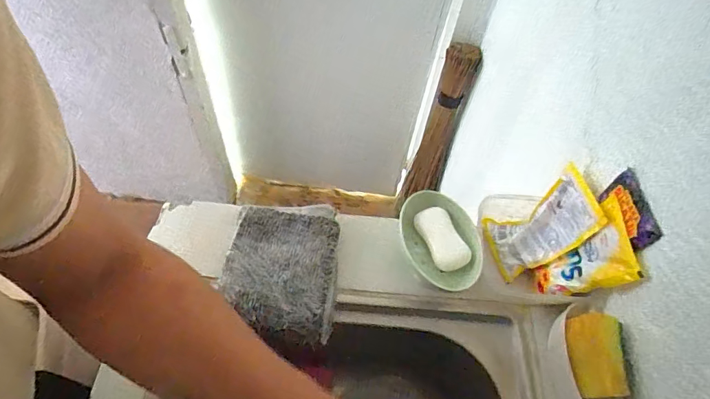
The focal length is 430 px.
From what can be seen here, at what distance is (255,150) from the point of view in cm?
144.1

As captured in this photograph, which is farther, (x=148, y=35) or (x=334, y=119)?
(x=334, y=119)

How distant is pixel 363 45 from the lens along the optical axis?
1.03m

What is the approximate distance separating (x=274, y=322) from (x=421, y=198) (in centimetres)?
21.6

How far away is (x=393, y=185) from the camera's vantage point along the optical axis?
1.41 m

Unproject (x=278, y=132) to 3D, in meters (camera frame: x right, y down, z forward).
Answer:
(-0.242, -0.214, 1.378)

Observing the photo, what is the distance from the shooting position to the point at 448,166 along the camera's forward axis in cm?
117.1

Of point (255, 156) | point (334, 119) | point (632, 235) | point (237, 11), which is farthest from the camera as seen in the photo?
point (255, 156)

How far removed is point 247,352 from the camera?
35.7cm

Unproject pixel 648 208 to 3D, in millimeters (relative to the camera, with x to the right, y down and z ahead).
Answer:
(274, 9, 403)

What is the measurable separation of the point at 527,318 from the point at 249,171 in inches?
46.19

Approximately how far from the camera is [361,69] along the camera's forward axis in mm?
1108

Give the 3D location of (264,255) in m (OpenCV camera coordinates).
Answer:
(-0.101, 0.062, 0.482)

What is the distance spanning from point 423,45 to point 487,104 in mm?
200

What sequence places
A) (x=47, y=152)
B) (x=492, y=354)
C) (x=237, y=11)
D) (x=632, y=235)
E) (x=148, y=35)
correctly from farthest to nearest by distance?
(x=237, y=11) → (x=148, y=35) → (x=492, y=354) → (x=632, y=235) → (x=47, y=152)

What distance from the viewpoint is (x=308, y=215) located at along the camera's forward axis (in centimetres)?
51.0

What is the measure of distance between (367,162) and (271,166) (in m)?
0.34

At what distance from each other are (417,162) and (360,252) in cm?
75.1

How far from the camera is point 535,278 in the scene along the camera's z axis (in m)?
0.49

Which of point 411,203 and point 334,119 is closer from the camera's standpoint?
point 411,203

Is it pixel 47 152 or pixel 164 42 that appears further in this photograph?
pixel 164 42

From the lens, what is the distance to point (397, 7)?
0.89 metres

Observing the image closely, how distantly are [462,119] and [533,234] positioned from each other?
1.976ft
